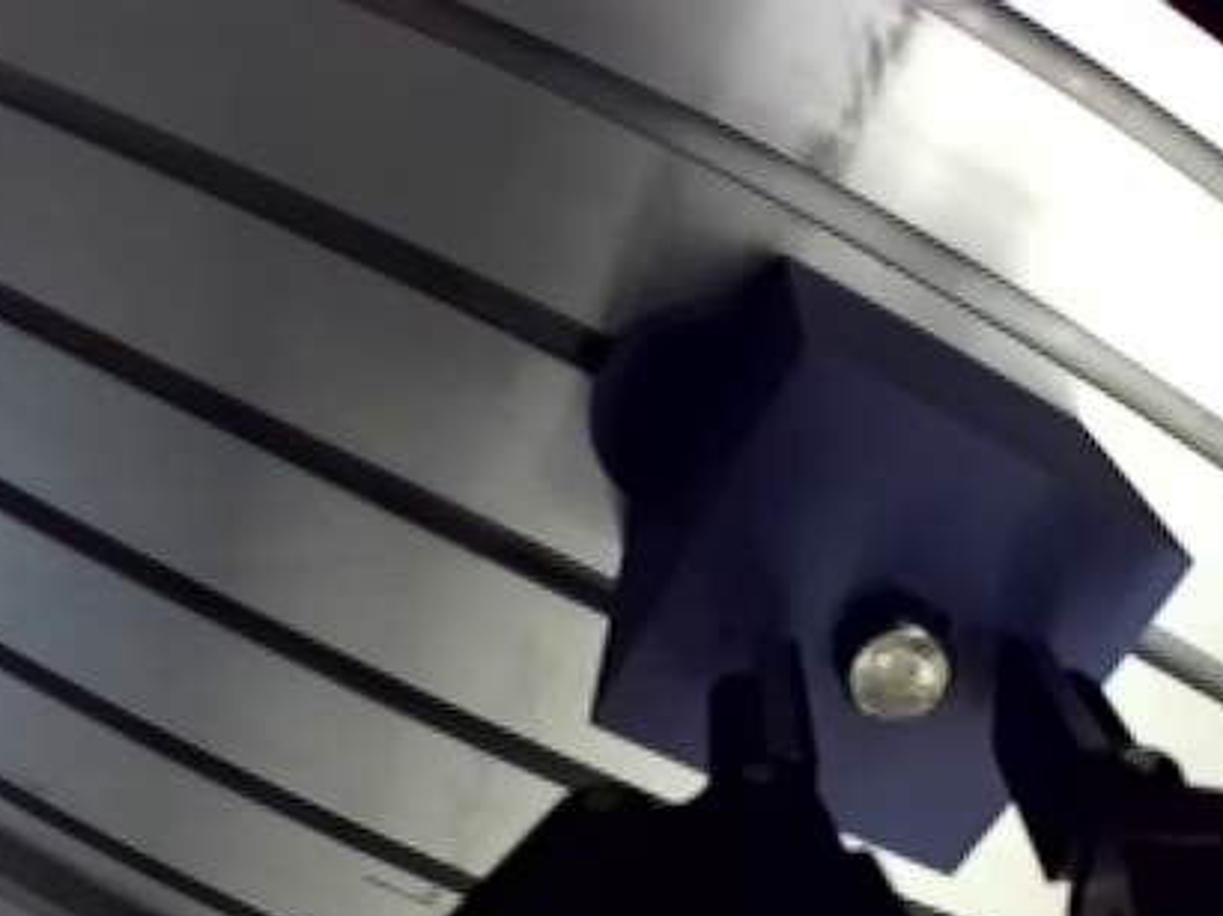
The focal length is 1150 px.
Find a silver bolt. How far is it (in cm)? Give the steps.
Position in the image: (899, 672)
Edge pixels: (862, 713), (935, 639)
Span in the image = sqrt((935 - 862)^2 + (713 - 639)^2) = 104 px
Actual span ≈ 1.7 cm
Depth = focal length * actual span / span in the image = 1150 * 1.7 / 104 = 18.8 cm
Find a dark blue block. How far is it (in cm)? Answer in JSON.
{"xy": [842, 469], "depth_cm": 16.9}
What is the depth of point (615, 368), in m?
0.230
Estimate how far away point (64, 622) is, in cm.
26.9
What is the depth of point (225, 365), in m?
0.237
